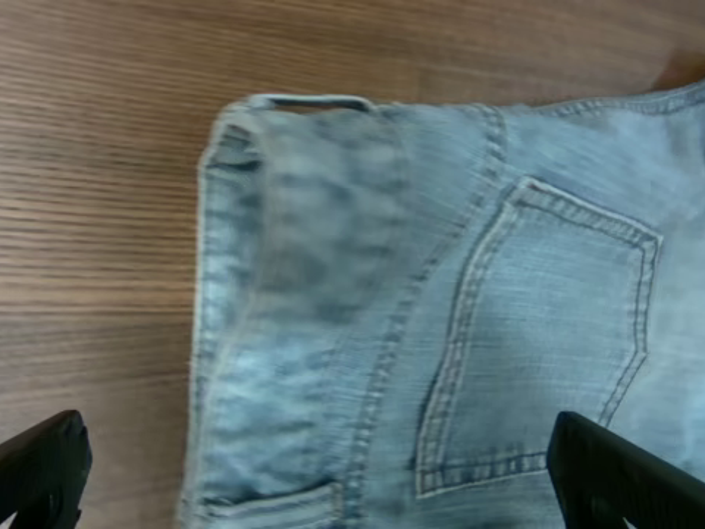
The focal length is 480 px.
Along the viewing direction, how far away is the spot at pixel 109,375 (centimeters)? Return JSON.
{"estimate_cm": 15.7}
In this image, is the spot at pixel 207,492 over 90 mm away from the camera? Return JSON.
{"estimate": true}
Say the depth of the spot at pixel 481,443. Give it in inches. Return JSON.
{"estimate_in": 8.3}
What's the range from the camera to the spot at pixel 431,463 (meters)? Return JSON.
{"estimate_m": 0.196}
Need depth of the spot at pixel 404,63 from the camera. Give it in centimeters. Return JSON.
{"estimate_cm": 19.1}
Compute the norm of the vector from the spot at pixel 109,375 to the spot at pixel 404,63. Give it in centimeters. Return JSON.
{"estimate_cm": 16.0}
